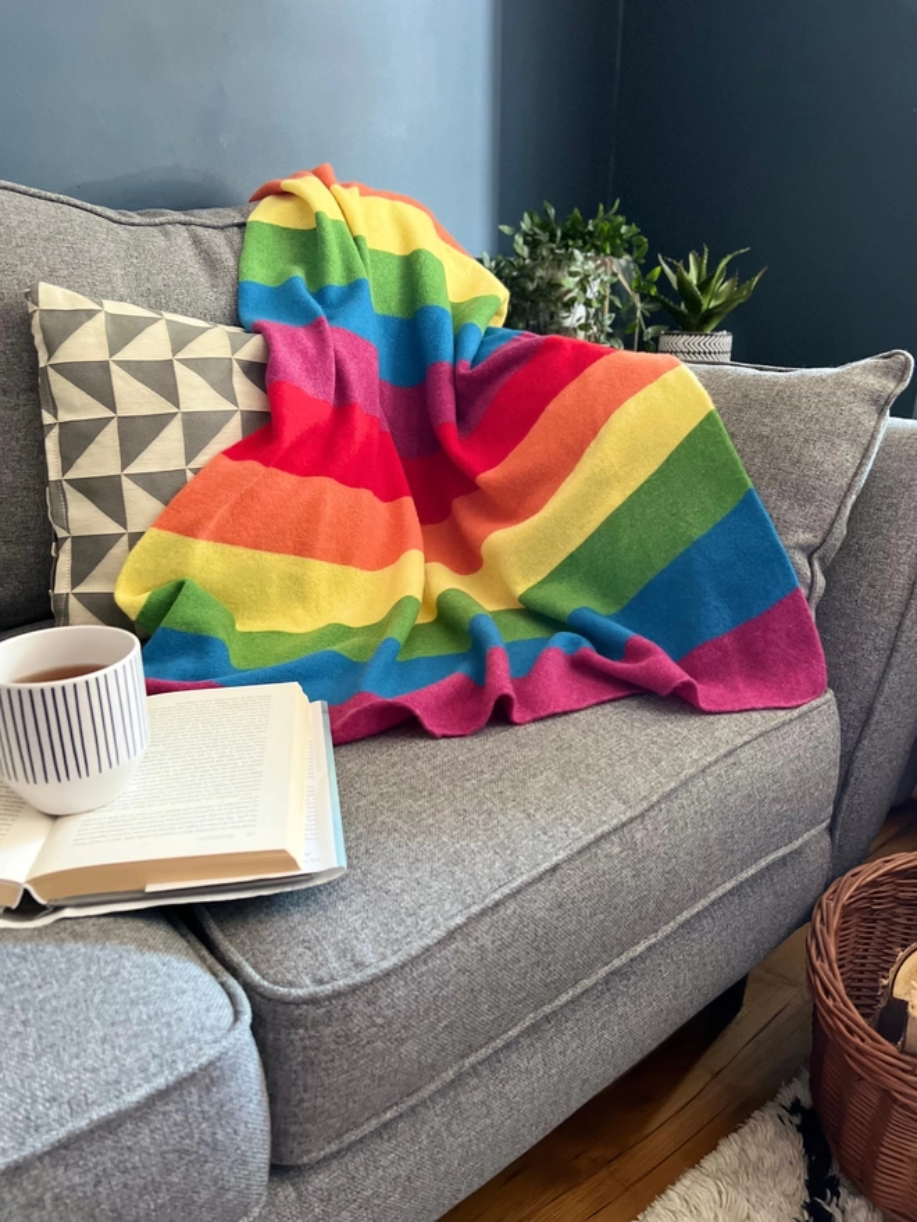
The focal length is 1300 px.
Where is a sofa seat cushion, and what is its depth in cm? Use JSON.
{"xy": [505, 893], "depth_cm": 101.1}
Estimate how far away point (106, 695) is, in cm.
93.7
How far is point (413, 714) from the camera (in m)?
1.169
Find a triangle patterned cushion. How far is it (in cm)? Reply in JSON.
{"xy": [129, 428], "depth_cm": 131.7}
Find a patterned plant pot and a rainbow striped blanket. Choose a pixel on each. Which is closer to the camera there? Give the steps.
Patterned plant pot: pixel (698, 346), depth ≈ 194.1 cm
Rainbow striped blanket: pixel (461, 504), depth ≈ 144.5 cm
Compare the depths: 144.5 < 194.1
Closer to the camera: rainbow striped blanket
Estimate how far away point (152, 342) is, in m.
1.330
